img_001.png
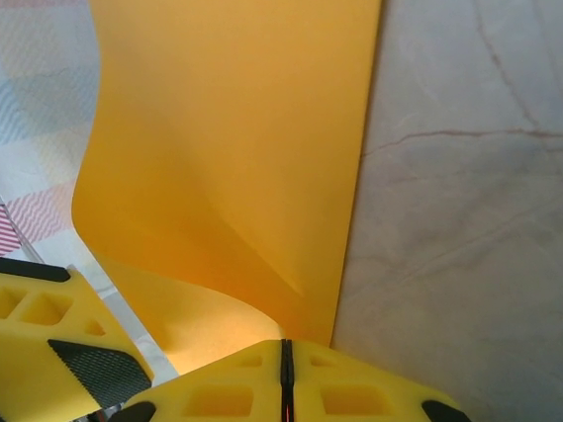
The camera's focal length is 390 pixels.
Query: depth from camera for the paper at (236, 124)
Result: 8.0cm
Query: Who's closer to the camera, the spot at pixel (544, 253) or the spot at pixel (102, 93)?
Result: the spot at pixel (544, 253)
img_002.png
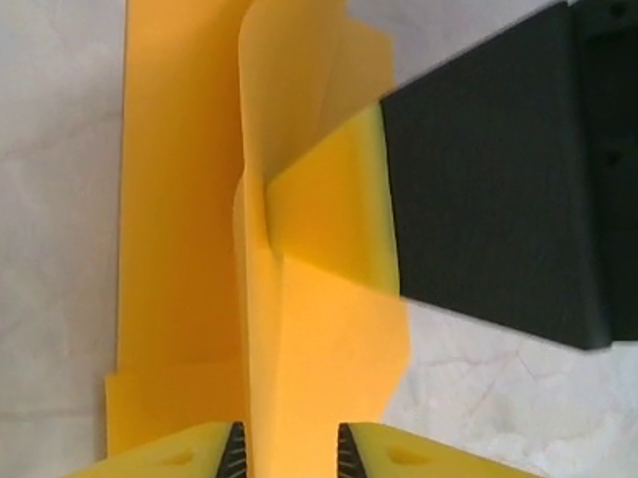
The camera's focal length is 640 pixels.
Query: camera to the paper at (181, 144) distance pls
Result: 13.9cm
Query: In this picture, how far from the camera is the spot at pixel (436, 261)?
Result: 11.4cm
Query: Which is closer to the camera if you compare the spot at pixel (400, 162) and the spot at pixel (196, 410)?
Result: the spot at pixel (400, 162)
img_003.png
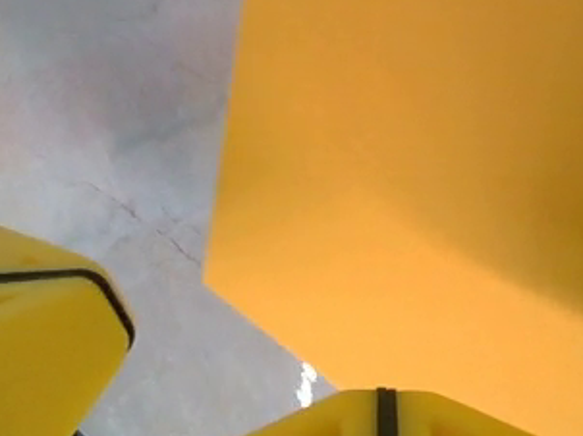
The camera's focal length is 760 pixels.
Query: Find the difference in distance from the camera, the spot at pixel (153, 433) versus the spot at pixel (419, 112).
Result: 16.5cm
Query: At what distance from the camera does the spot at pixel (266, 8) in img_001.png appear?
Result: 6.3cm
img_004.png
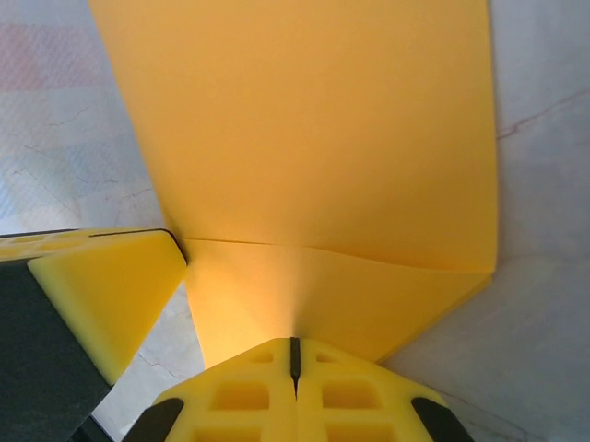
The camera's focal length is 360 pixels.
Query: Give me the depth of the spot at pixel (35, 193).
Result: 19.8cm
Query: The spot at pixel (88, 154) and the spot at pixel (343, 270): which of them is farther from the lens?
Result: the spot at pixel (88, 154)
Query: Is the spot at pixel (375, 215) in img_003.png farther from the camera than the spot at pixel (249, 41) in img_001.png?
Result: yes
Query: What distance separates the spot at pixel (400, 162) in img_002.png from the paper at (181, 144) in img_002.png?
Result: 5.1cm
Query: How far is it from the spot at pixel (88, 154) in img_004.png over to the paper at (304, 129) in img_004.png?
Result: 10.4cm
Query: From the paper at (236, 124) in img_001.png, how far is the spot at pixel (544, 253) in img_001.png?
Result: 5.8cm
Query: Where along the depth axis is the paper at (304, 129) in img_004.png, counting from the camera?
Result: 7.0cm
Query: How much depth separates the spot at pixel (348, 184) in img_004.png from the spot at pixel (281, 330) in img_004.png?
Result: 2.9cm
